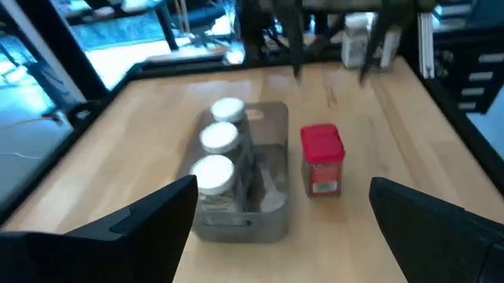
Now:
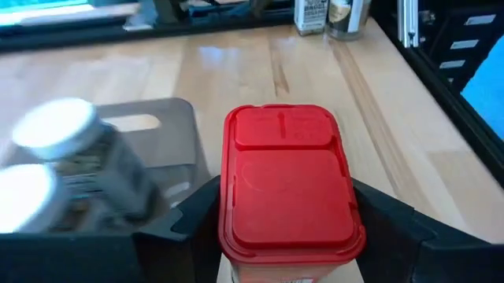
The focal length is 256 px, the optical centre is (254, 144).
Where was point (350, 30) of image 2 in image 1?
[382, 65]
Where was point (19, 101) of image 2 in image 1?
[161, 107]
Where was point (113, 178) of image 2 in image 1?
[247, 138]
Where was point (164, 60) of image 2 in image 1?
[250, 84]
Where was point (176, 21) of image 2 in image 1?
[257, 58]
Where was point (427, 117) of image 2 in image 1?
[433, 123]
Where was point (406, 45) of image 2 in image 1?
[425, 77]
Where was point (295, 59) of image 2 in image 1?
[342, 85]
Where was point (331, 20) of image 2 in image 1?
[369, 58]
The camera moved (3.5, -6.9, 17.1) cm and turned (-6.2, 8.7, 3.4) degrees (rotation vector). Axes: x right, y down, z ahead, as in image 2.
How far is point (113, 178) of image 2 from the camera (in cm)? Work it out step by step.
Match in image 1: (247, 138)
Lens distortion: small
Without the rotation = (247, 138) rotated by (6.2, -8.7, -3.4) degrees = (206, 111)
Shift in x = 206 - 113 = 93 px
Pixels from centre = 206 - 254 = -48 px
Depth = (focal length · move right - pixels from centre · move ahead) / shift = (256 · 3.5 - (-48) · 17.1) / 93 = (896 - (-820.8)) / 93 = 1716.8 / 93 = 18.5 cm
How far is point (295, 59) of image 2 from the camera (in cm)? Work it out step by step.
Match in image 1: (342, 85)
Lens distortion: small
Without the rotation = (342, 85) rotated by (6.2, -8.7, -3.4) degrees = (298, 54)
Shift in y = 54 - 59 = -5 px, too small to triangulate
Depth by eye ≈ 37.7 cm
